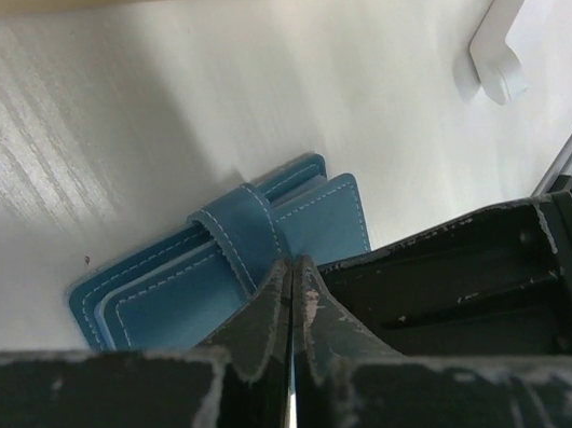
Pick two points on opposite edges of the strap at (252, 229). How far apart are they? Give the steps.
Real size ≈ 2.0 cm
Opposite edges: (223, 253), (273, 213)
Apparent size = √((273 − 223)² + (253 − 213)²) = 64 px
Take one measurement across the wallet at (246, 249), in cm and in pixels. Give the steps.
Real size ≈ 10.1 cm
Opposite edges: (85, 336), (357, 190)
Apparent size = √((357 − 85)² + (336 − 190)²) = 309 px
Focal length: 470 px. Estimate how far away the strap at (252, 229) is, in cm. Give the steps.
Distance = focal length × real size ÷ apparent size = 470 × 2.0 ÷ 64 = 14.7 cm
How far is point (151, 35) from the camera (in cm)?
13.0
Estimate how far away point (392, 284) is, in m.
0.141
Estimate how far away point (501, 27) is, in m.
0.251
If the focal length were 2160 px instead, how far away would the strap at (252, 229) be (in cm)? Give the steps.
Distance = focal length × real size ÷ apparent size = 2160 × 2.0 ÷ 64 = 67.5 cm
